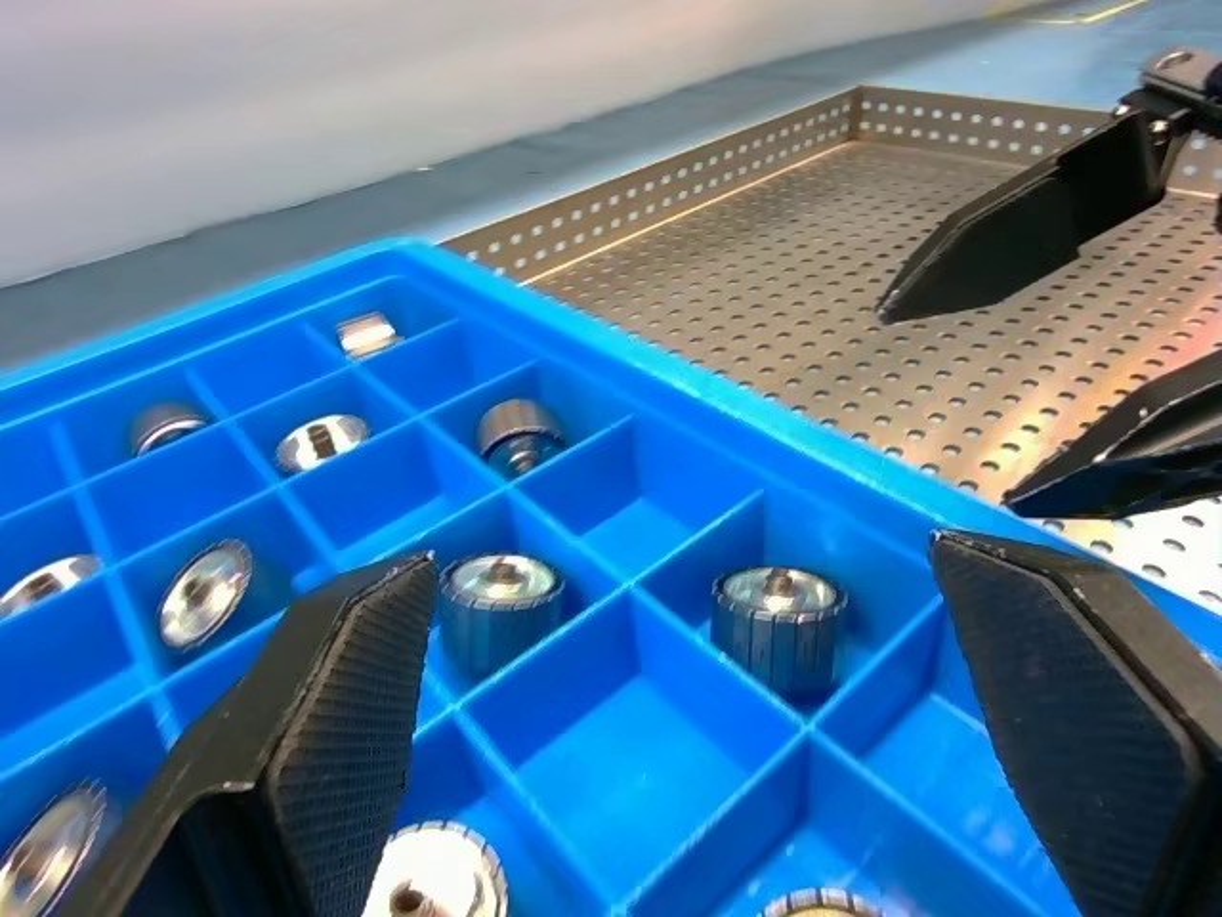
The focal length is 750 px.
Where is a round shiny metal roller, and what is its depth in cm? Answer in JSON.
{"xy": [778, 616], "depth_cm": 18.2}
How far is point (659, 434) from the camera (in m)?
0.238
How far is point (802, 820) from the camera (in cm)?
16.8
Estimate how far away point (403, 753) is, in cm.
8.8
